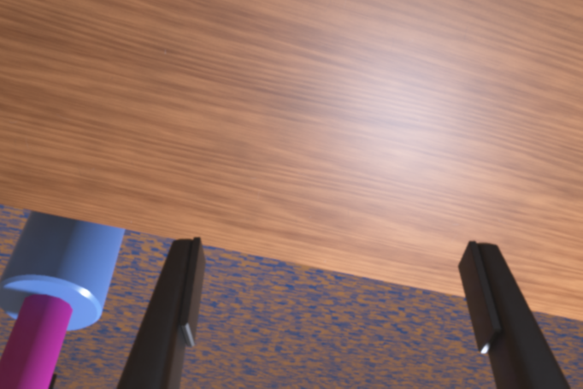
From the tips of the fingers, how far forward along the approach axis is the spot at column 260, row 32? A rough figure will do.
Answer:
7 inches
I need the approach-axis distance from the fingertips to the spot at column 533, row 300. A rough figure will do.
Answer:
6 inches
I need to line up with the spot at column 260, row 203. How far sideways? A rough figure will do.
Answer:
1 inch left
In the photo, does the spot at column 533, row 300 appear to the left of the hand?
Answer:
no
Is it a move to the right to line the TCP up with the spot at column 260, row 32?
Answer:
no
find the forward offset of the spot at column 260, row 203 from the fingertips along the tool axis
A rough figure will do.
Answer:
7 inches
